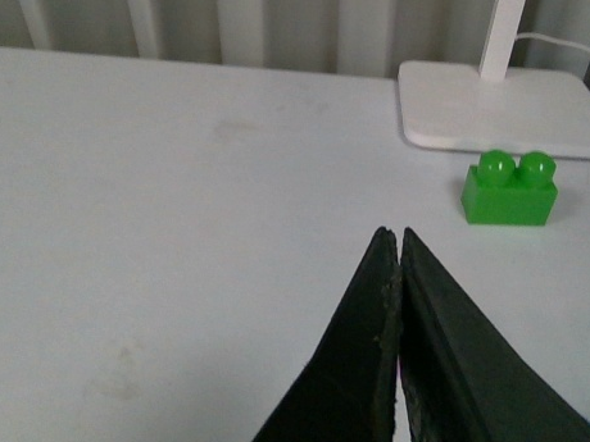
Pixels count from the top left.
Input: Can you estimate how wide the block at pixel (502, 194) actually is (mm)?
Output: 68 mm
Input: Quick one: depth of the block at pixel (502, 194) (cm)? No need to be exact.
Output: 39 cm
